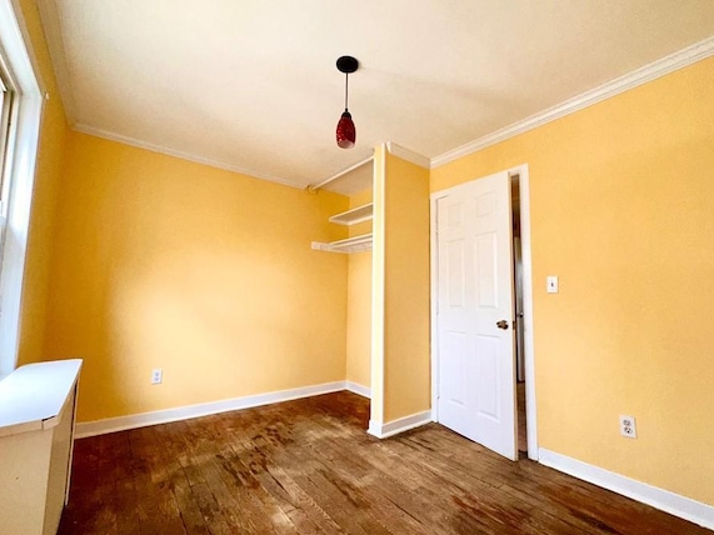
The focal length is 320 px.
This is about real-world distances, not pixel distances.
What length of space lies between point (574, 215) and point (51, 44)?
3188 mm

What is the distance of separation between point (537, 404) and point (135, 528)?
2401mm

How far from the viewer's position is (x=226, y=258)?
10.3 feet

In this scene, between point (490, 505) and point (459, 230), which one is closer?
point (490, 505)

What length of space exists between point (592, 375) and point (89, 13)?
3339mm

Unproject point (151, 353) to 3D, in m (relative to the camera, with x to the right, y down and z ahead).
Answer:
(-1.75, 0.73, 2.70)

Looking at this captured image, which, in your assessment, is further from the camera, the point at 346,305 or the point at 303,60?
the point at 346,305

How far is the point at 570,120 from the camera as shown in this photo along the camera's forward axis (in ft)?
7.15

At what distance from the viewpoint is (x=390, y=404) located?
2.58 metres

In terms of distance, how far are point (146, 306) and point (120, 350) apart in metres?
0.39

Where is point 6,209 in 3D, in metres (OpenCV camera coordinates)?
(-1.71, -0.28, 1.57)

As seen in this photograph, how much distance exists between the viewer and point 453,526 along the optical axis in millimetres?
1501

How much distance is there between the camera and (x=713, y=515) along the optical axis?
151cm

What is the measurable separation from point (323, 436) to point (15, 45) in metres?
2.79

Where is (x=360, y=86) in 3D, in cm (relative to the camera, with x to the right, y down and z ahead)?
(2, -114, 206)

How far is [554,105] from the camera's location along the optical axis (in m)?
2.20

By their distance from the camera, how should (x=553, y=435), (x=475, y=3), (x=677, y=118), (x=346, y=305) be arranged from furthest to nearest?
(x=346, y=305)
(x=553, y=435)
(x=677, y=118)
(x=475, y=3)

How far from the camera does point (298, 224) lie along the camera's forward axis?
3674 mm

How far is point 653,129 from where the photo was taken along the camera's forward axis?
6.06ft

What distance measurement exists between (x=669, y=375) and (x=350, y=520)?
5.98 ft

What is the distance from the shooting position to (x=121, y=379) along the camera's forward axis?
8.41ft

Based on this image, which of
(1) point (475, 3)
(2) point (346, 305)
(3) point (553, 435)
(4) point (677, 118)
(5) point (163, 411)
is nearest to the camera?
(1) point (475, 3)
